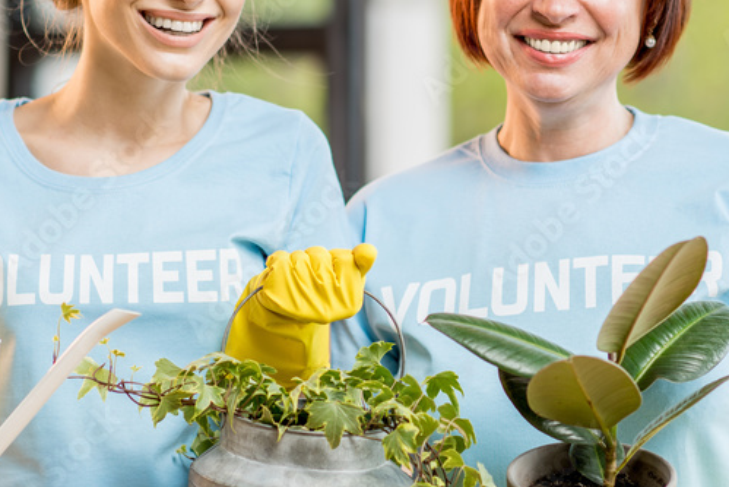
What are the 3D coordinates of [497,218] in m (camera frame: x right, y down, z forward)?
(0.12, -0.02, 1.14)

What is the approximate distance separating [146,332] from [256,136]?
0.22 meters

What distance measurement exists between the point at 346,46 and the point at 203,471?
198 centimetres

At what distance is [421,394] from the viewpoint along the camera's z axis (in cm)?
94

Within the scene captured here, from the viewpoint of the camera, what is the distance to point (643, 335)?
3.01 feet

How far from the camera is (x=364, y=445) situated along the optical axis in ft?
3.04

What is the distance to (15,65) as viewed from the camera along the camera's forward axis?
10.4 feet

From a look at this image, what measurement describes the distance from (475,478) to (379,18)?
2.05 m

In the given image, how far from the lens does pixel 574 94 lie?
1.10m

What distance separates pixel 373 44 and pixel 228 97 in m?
1.69

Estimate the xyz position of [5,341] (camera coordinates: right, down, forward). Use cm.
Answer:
(-32, 9, 111)

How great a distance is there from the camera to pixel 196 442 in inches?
39.9

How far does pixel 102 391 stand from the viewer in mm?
1055

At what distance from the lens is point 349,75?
282 centimetres

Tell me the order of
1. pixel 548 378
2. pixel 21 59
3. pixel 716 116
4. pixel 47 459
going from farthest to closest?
pixel 21 59 > pixel 716 116 > pixel 47 459 > pixel 548 378

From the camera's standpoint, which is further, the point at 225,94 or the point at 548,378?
the point at 225,94

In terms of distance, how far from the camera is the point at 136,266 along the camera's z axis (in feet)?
3.61

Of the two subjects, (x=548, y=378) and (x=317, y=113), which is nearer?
(x=548, y=378)

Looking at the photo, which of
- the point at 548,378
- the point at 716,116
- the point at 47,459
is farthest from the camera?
the point at 716,116

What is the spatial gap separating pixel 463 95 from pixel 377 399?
199 cm

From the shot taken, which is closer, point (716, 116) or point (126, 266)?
point (126, 266)

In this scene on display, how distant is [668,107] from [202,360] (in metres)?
1.86

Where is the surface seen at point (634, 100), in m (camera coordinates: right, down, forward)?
(0.61, -0.32, 2.77)
